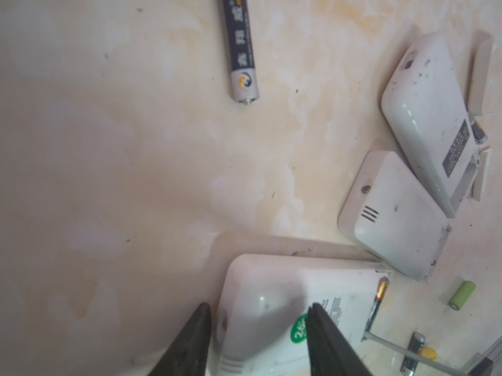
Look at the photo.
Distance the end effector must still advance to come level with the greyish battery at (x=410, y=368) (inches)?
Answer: ~2.2 inches
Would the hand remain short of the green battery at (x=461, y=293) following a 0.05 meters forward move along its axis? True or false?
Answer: true
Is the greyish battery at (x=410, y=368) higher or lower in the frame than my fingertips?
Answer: lower
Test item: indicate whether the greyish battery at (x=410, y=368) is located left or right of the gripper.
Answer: right
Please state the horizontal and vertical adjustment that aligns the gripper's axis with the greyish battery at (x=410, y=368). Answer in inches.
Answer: right 6.0 inches; down 6.1 inches
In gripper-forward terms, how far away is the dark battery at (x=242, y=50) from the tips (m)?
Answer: ~0.029 meters
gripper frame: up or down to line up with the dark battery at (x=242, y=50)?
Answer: up
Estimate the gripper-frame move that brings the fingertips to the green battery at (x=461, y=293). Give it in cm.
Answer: right 24.4 centimeters; down 12.7 centimeters; forward 11.5 centimeters
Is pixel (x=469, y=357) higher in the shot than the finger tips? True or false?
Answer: false
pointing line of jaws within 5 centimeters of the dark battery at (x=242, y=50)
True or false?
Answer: false
